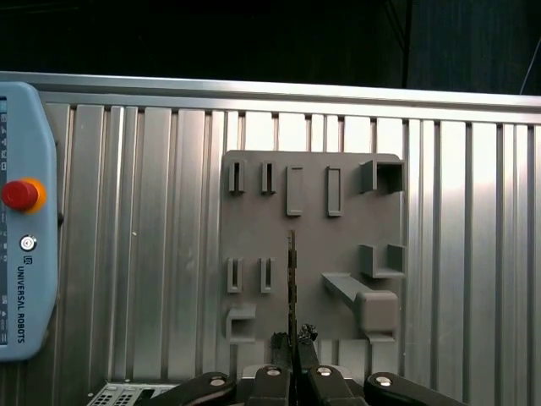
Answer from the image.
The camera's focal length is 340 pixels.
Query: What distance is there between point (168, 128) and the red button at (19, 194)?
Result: Around 6.5 inches.
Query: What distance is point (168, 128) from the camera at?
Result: Around 15.3 inches.
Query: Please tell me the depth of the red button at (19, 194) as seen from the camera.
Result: Around 12.8 inches.
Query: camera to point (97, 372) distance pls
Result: Around 14.8 inches.
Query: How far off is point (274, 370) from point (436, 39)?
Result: Around 58.8 inches.
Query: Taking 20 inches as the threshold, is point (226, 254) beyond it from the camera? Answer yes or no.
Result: No.
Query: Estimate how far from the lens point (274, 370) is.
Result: Around 4.6 inches.
